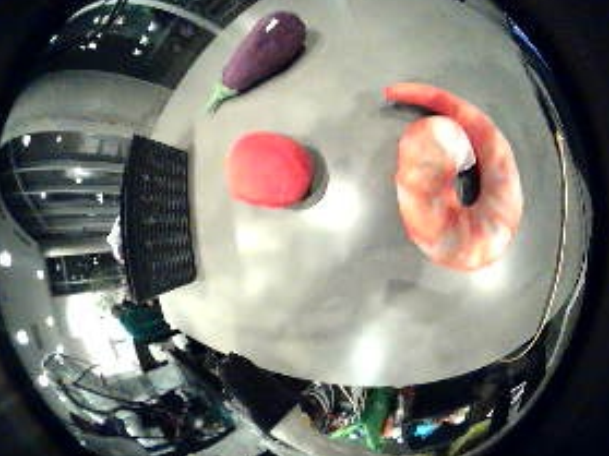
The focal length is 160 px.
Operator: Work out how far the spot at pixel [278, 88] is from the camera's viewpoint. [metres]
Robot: Roughly 0.19 metres.
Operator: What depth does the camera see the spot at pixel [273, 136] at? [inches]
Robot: Roughly 5 inches.
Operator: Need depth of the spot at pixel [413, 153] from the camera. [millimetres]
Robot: Roughly 95 millimetres.
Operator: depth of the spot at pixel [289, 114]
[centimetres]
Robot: Roughly 18 centimetres.
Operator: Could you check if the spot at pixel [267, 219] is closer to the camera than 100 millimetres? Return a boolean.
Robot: False
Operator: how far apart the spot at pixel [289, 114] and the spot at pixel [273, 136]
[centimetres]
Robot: Roughly 8 centimetres.
